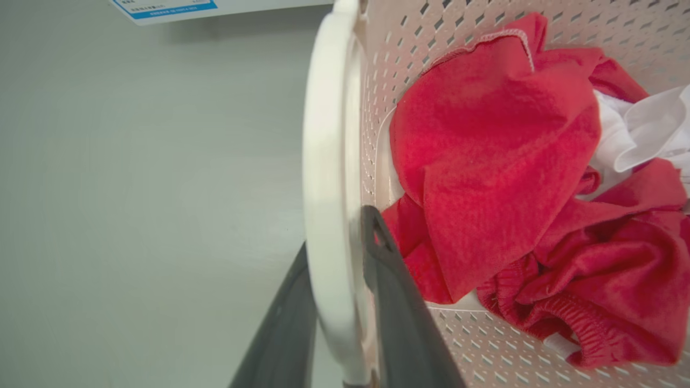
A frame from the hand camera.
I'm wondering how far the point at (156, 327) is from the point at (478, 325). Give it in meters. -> 0.280 m
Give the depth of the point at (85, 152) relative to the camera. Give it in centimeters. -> 25.6 cm
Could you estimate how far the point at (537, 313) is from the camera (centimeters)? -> 15.8 cm
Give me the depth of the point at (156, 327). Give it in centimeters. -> 24.1 cm
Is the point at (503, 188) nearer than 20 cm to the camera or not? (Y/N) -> Y
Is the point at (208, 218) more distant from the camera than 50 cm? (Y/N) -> N
